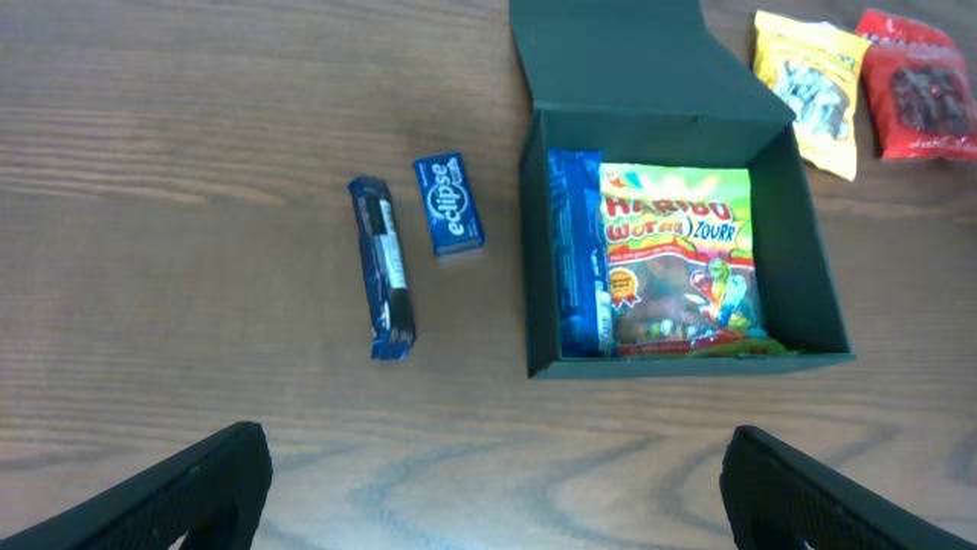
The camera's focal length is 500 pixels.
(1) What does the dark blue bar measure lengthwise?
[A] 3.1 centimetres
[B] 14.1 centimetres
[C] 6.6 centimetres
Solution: B
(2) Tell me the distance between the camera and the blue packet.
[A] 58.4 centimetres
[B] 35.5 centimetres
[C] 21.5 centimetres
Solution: B
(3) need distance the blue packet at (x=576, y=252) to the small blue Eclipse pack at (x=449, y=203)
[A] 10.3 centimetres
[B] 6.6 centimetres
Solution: A
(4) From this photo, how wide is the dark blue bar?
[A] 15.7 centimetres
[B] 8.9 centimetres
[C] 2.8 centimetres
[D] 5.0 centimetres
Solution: C
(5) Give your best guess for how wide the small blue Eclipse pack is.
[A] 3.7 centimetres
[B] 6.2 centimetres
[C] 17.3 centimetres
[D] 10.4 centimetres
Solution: A
